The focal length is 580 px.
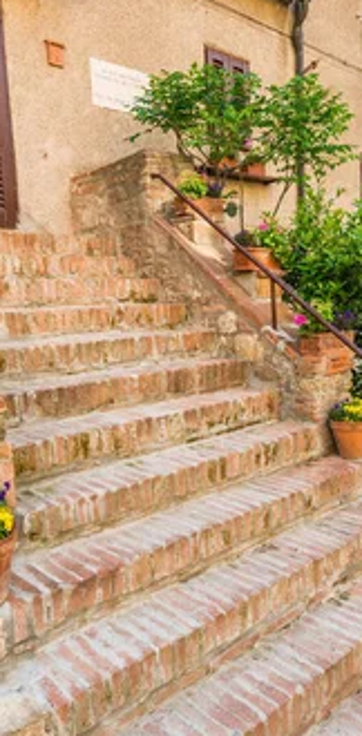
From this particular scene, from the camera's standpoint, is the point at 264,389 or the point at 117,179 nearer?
the point at 264,389

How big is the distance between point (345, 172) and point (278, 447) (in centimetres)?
669

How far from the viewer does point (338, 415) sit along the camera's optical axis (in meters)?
3.58

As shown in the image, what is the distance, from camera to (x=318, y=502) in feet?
10.3

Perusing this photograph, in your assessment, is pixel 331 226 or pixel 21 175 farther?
pixel 21 175

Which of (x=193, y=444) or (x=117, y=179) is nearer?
(x=193, y=444)

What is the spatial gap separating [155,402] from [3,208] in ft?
8.95

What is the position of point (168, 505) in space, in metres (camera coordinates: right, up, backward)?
(-0.06, -0.66, -2.82)

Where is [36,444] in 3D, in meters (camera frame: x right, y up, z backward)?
(-0.65, -0.34, -2.66)

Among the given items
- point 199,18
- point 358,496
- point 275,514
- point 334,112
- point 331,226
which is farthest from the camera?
point 199,18

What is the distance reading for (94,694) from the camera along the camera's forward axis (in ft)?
6.23

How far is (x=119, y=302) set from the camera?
4581mm

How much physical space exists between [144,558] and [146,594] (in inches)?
6.5

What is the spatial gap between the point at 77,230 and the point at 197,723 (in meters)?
4.62

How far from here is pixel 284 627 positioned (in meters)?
2.55

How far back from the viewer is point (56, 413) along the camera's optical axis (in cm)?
312

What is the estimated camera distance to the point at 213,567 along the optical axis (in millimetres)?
2638

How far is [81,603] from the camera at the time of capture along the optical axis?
2.17m

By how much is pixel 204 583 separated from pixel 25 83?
15.3ft

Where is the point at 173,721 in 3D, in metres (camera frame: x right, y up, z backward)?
(-0.02, -1.21, -2.05)

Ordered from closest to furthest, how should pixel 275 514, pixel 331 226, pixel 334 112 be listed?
pixel 275 514, pixel 331 226, pixel 334 112

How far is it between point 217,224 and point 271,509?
98.2 inches

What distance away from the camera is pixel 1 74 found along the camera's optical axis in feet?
16.4
